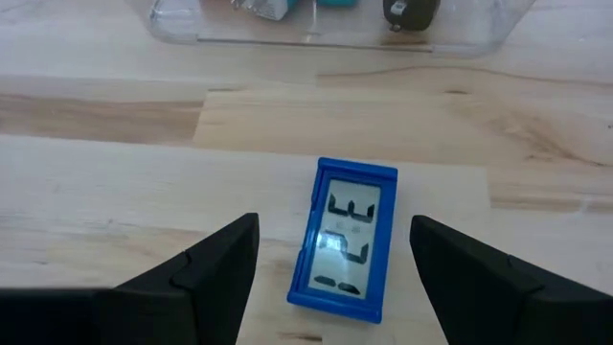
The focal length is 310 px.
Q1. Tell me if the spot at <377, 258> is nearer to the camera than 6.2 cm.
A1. No.

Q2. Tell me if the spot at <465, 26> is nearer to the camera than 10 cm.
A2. No.

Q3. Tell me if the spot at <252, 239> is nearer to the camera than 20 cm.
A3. Yes.

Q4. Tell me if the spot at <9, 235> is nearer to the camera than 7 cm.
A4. No.

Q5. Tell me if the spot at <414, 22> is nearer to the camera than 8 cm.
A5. No.

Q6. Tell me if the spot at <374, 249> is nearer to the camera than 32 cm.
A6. Yes.

